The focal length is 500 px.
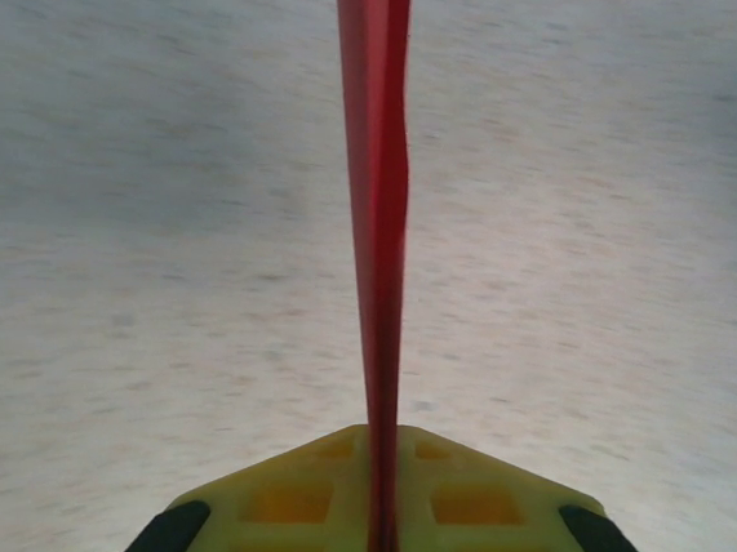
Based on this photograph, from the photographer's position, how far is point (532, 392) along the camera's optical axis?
24.6 cm

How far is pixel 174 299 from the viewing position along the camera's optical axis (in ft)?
0.71

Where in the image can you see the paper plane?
(377,214)

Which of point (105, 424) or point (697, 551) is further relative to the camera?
point (697, 551)

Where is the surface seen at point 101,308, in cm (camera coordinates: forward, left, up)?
(21.1, 11.2, -1.4)

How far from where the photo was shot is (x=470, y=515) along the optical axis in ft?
0.24

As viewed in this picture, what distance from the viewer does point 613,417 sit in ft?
0.83

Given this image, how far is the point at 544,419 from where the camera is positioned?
0.25 m

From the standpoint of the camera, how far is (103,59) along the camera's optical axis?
21.5 cm

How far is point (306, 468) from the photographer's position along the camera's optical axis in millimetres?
73

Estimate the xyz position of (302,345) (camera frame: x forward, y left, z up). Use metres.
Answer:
(0.226, 0.029, -0.031)

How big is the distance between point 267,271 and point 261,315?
0.02 m

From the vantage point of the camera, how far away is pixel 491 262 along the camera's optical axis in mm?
245

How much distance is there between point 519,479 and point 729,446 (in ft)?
0.89

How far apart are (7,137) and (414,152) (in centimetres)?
17.5

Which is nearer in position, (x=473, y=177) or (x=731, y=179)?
(x=473, y=177)

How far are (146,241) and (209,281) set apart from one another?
0.103ft

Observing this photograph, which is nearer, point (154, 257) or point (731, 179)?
point (154, 257)
